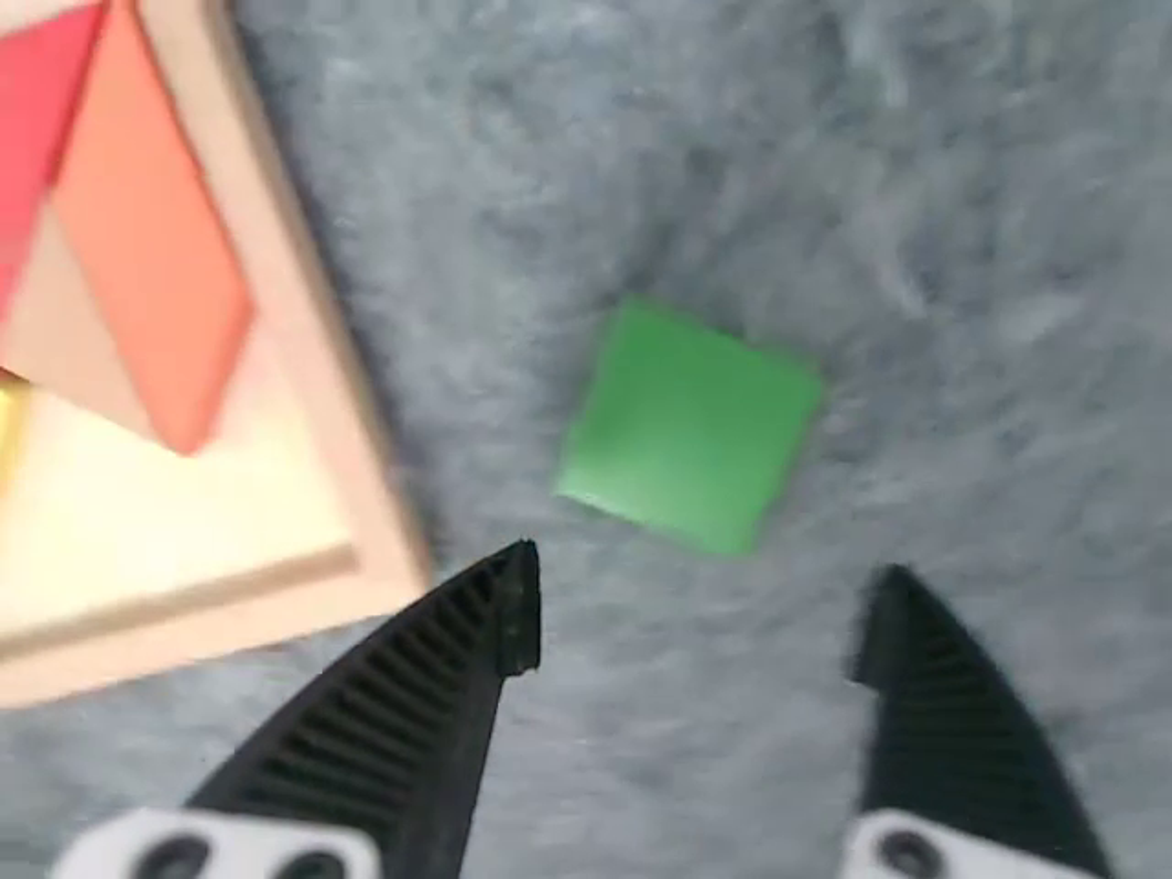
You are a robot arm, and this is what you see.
How wide is the green square, so I know how far to open the claw? Just about 36 mm.
